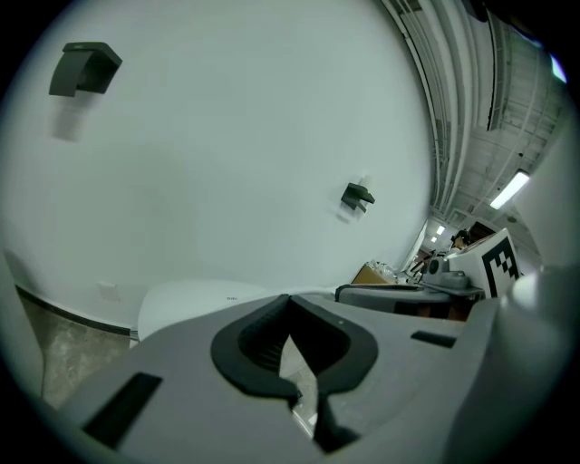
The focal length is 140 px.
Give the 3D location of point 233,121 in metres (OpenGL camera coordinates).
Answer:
(-0.153, 0.297, -0.308)

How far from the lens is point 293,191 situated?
0.508 meters

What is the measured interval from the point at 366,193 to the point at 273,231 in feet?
1.547

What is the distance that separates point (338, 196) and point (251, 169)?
0.440 meters

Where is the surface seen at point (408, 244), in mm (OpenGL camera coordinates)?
(2843, -365, -2645)

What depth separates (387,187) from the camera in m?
0.889

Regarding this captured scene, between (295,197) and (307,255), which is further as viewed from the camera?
(307,255)

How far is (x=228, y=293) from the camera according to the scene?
1.006 feet

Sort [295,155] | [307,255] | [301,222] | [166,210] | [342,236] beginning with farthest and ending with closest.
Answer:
[342,236]
[307,255]
[301,222]
[295,155]
[166,210]

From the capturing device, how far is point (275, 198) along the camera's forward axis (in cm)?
48.3

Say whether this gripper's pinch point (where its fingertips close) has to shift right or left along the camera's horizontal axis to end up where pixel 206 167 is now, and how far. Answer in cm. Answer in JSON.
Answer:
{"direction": "left", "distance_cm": 23.7}

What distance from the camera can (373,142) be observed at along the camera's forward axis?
24.15 inches

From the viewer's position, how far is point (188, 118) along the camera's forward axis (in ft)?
0.805

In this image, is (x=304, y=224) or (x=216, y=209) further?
(x=304, y=224)

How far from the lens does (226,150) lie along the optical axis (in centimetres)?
33.6

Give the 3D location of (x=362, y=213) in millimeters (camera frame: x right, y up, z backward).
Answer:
(483, 102, -837)

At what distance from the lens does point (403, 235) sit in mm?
1873

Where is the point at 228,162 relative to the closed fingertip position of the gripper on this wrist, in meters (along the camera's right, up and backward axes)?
(-0.181, 0.245, -0.245)

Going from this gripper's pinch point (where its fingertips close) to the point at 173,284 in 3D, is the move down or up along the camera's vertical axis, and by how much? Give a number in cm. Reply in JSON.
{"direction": "down", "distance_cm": 7.8}

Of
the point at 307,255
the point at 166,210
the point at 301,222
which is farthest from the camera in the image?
the point at 307,255

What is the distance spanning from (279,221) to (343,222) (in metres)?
0.416

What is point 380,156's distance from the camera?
2.269 ft

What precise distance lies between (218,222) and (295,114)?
439 millimetres

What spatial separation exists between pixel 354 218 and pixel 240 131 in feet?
2.518

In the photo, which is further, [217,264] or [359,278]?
[359,278]

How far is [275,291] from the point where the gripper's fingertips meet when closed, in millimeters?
692

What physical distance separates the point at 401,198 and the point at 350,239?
2.806 feet
